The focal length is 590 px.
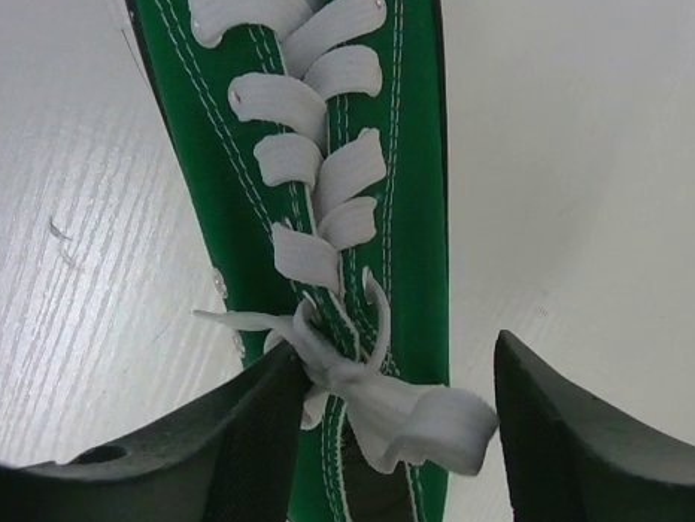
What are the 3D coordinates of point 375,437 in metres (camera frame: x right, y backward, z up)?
(0.006, -0.130, -0.040)

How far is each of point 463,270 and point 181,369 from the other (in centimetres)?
10.5

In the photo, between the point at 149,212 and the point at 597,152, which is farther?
the point at 597,152

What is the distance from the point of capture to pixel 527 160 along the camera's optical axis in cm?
20.8

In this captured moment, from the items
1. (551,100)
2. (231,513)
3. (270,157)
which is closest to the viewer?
(231,513)

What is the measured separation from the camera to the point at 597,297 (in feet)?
0.752

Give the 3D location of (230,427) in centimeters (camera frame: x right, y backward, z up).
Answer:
(-1.7, -8.8, -2.5)

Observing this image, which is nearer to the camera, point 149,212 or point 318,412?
point 318,412

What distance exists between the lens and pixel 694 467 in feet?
0.200

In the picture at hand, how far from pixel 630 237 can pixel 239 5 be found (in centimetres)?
17.4

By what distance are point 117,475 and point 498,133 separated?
0.173 m

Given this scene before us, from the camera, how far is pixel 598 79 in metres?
0.205

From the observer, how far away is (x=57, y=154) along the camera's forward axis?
178 mm

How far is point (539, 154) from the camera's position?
0.208m

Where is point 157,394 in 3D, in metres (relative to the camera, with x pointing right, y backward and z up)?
(-0.064, -0.203, -0.045)

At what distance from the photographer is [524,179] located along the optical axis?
0.688ft

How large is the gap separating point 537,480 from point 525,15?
161 millimetres

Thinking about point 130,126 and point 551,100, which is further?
point 551,100

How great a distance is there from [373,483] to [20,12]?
0.520 ft

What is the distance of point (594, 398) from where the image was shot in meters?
0.095

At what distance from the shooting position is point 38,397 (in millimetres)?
195

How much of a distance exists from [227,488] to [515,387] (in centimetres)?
5.5

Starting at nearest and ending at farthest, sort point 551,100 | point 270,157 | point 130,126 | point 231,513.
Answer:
point 231,513, point 270,157, point 130,126, point 551,100
